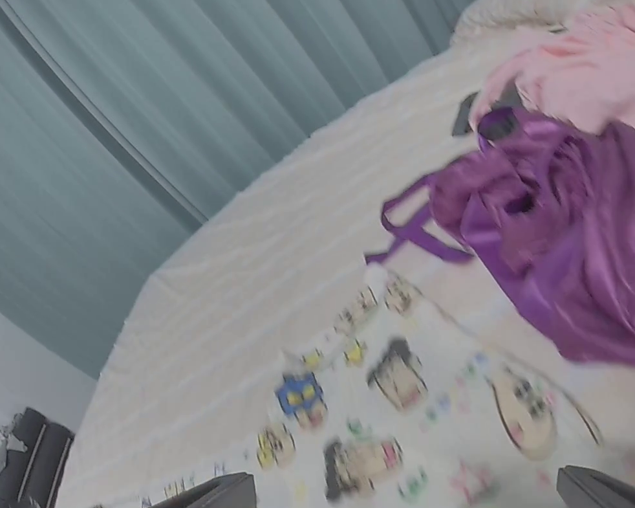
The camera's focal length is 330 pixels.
Query: Seen from the camera, which is farther off, the spot at 112,160 or the spot at 546,105? Answer in a sentence.
Result: The spot at 112,160 is further away.
Query: Distance of the spot at 184,206 from the lens? Tell me briefly.
Result: Depth: 157.2 cm.
Query: Depth of the spot at 322,399 from the viewer? Answer in a sentence.
Result: I'd estimate 26.1 cm.
Query: Please report the distance between the lens and the spot at 169,125. Tell me briefly.
Result: Close to 139.5 cm.
Query: How far back from the lens is the spot at 479,281? Answer in a sentence.
Result: It's 23.8 cm away.
